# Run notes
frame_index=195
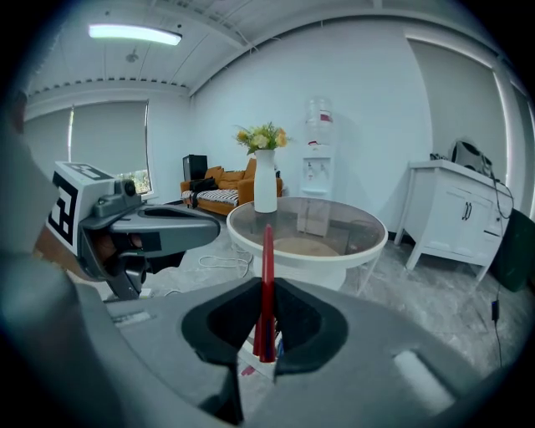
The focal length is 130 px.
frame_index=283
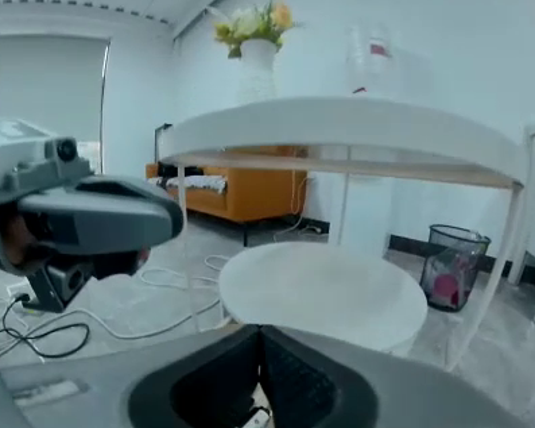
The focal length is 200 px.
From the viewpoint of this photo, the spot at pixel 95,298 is 54.9 cm away.
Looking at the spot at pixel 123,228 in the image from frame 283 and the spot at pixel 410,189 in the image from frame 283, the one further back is the spot at pixel 410,189 in the image from frame 283.
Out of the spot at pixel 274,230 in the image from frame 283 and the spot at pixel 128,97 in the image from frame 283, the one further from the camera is the spot at pixel 128,97 in the image from frame 283.
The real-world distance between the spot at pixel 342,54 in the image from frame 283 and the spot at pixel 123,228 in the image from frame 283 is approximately 172.5 cm.
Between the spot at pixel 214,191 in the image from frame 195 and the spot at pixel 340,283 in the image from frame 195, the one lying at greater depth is the spot at pixel 214,191 in the image from frame 195.
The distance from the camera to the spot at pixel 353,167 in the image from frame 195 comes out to 110.1 cm.
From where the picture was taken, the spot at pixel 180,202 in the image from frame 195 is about 272.3 cm away.
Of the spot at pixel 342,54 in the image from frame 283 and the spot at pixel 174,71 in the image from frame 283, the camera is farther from the spot at pixel 174,71 in the image from frame 283.
